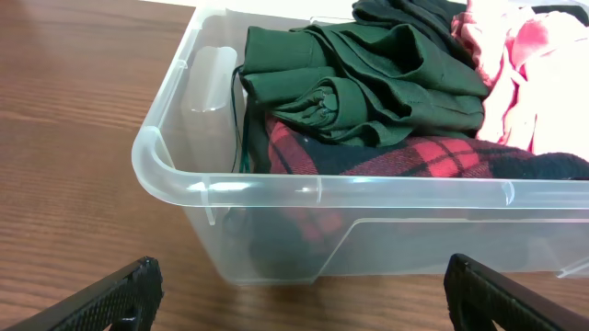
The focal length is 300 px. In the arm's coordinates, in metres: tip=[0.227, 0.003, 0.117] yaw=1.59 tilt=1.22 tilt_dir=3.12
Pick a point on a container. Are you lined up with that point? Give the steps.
Container: pixel (276, 246)
Where the gripper would land if lowered vertically: below the image
Offset right in the image ~ -0.003 m
Offset up in the image ~ 0.043 m
Image right, in the arm's axes = (cos(yaw), sin(yaw)) = (cos(1.59), sin(1.59)) = (-0.019, 1.000)
Image up, in the arm's axes = (-sin(yaw), cos(yaw)) = (-1.000, -0.019)
Move = offset right * image right + offset up * image up = -0.003 * (-0.019, 1.000) + 0.043 * (-1.000, -0.019) = (-0.043, -0.004) m
Target = tip + move = (0.227, 0.003) + (-0.043, -0.004) = (0.184, -0.001) m
Length of the move = sqrt((-0.043)**2 + (-0.004)**2) = 0.043 m
Lined up (within 0.02 m)? 0.043 >= 0.02, so no
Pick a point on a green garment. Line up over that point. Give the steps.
Green garment: pixel (377, 74)
Where the gripper would land if lowered vertically: below the image
Offset right in the image ~ 0.044 m
Offset up in the image ~ 0.107 m
Image right, in the arm's axes = (cos(yaw), sin(yaw)) = (cos(1.59), sin(1.59)) = (-0.019, 1.000)
Image up, in the arm's axes = (-sin(yaw), cos(yaw)) = (-1.000, -0.019)
Move = offset right * image right + offset up * image up = 0.044 * (-0.019, 1.000) + 0.107 * (-1.000, -0.019) = (-0.108, 0.042) m
Target = tip + move = (0.227, 0.003) + (-0.108, 0.042) = (0.119, 0.045) m
Length of the move = sqrt((-0.108)**2 + 0.042**2) = 0.116 m
Lined up to begin with (within 0.02 m)? 0.116 >= 0.02, so no
